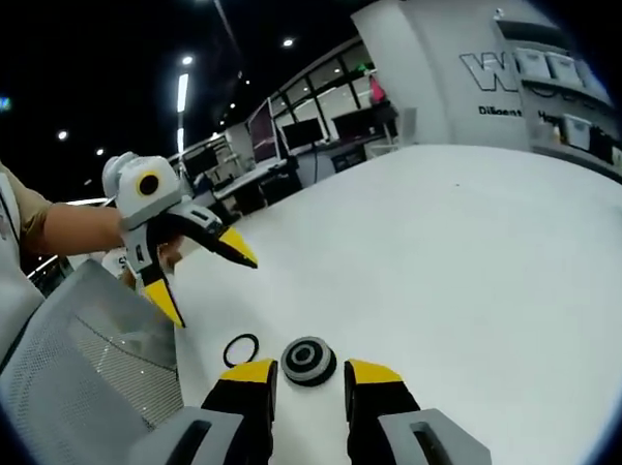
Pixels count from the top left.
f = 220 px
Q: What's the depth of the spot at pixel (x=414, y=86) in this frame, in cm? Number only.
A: 163.3
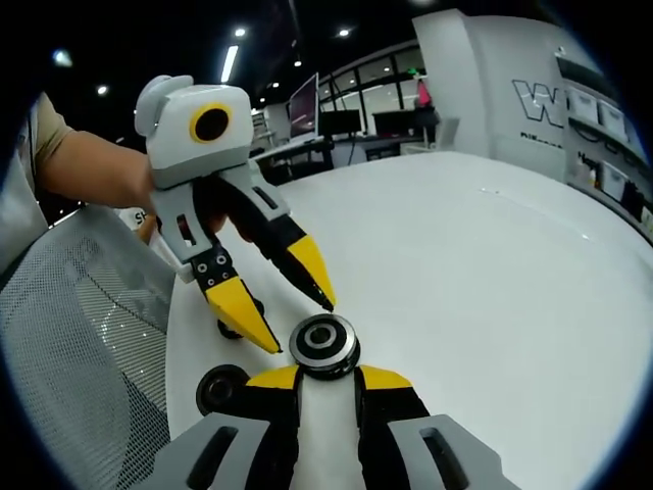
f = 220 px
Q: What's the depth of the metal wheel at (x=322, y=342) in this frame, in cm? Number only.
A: 12.5
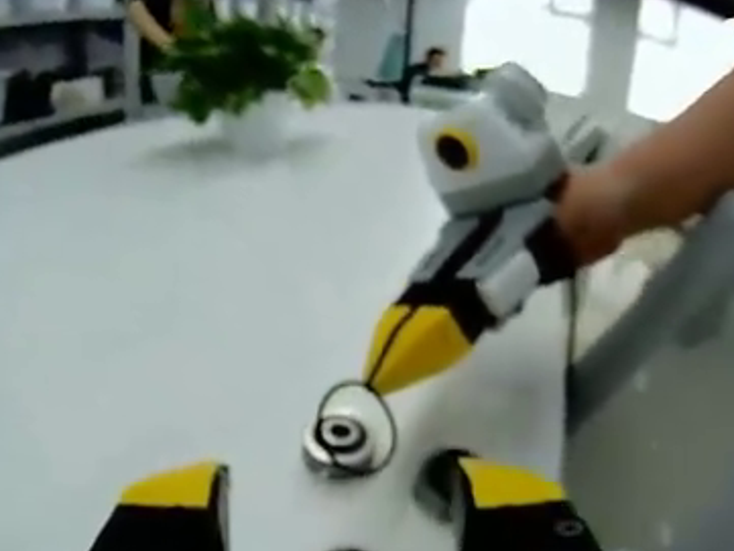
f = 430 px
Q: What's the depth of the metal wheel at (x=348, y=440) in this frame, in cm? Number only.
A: 22.5
